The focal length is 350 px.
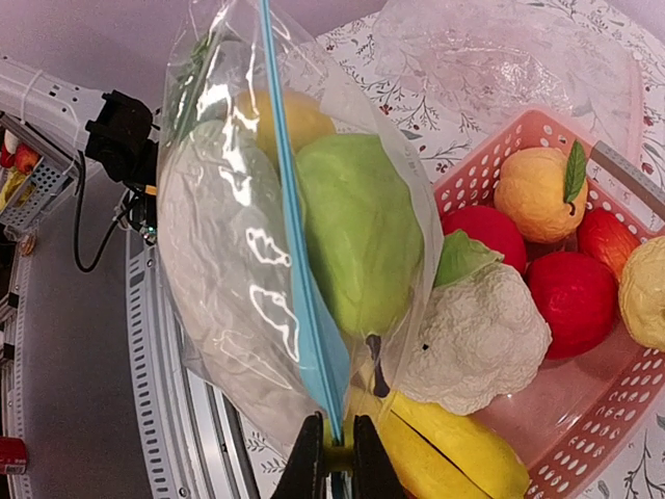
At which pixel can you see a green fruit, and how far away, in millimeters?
(358, 224), 97 millimeters

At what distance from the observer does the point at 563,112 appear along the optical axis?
1.027 ft

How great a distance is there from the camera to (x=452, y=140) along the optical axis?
0.346 meters

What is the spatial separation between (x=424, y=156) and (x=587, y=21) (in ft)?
1.231

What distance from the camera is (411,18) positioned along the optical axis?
18.05 inches

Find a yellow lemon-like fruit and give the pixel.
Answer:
(292,115)

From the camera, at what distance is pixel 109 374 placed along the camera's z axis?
36.6 centimetres

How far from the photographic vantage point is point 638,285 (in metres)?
0.149

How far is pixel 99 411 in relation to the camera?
0.350m

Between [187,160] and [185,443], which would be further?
[185,443]

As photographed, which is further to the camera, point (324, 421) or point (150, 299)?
point (150, 299)

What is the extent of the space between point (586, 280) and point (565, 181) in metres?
0.071

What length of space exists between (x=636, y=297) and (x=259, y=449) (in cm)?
31.2

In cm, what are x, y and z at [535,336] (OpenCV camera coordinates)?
(11.3, 5.0, 17.3)

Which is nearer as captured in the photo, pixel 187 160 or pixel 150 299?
pixel 187 160

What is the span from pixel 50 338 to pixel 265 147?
58.8cm

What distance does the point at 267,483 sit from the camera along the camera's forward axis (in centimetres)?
26.3

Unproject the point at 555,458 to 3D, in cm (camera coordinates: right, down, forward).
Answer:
(15.7, 15.0, 18.6)

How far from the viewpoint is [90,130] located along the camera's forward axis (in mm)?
317
